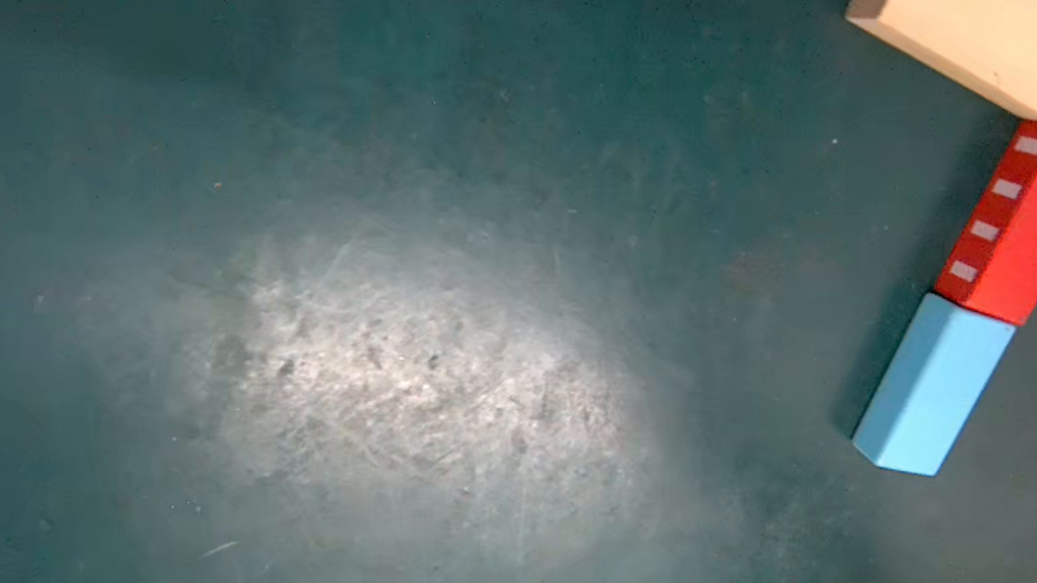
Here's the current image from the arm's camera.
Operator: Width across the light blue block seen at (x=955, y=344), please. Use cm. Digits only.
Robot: 2.9
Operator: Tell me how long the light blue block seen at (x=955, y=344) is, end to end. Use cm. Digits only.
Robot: 5.5
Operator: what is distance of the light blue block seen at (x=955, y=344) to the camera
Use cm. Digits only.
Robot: 21.1
